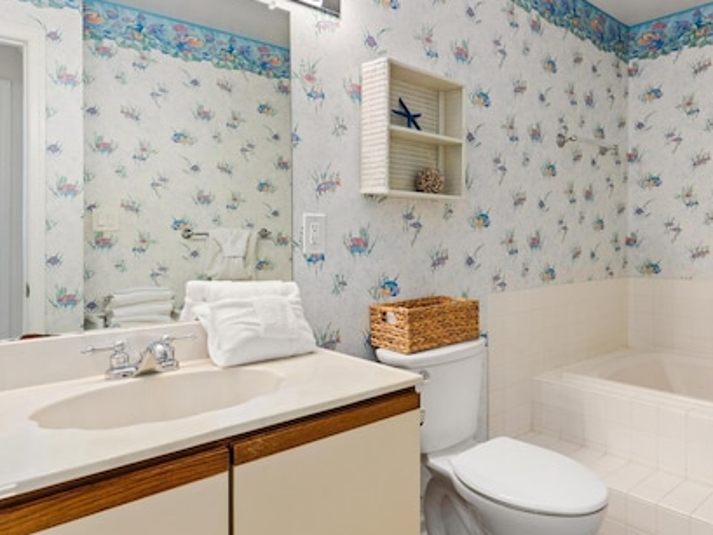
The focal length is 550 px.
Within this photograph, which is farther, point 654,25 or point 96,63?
point 654,25

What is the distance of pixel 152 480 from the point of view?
0.98 m

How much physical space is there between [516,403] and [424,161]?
1231mm

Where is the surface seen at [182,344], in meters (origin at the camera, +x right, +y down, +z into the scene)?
(-0.46, 0.21, 1.57)

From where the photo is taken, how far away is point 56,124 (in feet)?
4.56

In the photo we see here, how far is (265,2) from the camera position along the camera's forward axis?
5.60 feet

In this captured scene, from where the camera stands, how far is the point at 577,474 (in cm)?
159

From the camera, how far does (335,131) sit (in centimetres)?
186

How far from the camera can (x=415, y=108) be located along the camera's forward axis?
6.96 feet

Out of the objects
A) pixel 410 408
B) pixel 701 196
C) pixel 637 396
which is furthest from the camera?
pixel 701 196

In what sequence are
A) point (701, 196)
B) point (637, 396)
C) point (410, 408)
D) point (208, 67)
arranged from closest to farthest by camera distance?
point (410, 408) → point (208, 67) → point (637, 396) → point (701, 196)

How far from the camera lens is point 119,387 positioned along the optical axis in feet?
4.46

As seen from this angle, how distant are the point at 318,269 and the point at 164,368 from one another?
0.57 meters

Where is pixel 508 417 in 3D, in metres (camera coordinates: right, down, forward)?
(0.71, 0.70, 2.50)

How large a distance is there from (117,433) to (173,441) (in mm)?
114

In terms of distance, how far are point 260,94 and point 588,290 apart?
2.08 metres

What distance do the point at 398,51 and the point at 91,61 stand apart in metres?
1.04

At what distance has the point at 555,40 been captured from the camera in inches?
104

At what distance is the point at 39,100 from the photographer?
1.36m

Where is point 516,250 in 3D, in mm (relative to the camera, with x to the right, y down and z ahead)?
(761, -82, 2516)

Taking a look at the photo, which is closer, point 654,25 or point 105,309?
point 105,309

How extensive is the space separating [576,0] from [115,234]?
2551 mm
